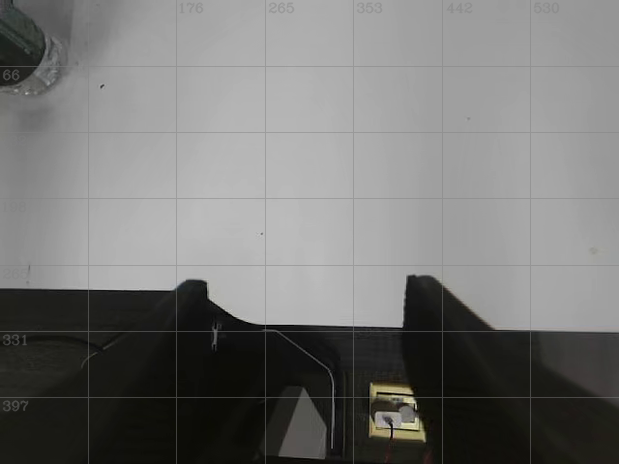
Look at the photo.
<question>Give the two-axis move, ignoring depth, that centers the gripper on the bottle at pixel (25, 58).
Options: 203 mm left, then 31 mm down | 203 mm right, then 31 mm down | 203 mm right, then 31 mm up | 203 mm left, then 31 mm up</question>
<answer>203 mm left, then 31 mm up</answer>
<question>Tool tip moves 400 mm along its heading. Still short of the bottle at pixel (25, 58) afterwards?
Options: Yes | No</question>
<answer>No</answer>
